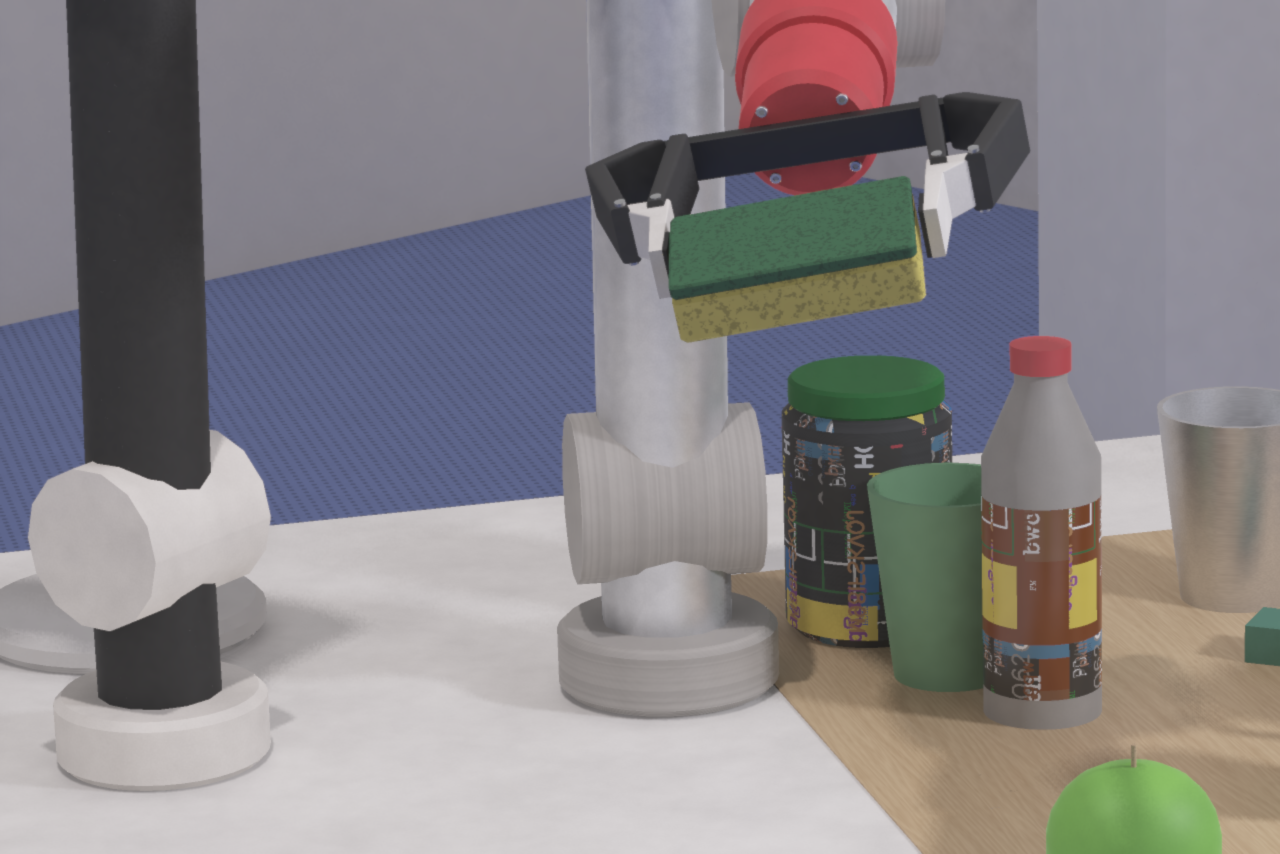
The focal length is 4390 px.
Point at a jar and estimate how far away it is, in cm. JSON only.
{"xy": [831, 477], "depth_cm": 226.7}
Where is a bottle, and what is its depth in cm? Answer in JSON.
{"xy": [1041, 549], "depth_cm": 213.7}
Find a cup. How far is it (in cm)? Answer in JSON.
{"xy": [1224, 495], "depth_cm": 230.6}
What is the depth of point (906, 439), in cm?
226.0
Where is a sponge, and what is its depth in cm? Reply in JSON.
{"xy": [795, 259], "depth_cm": 170.7}
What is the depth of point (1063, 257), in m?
4.989
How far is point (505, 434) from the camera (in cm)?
510.2
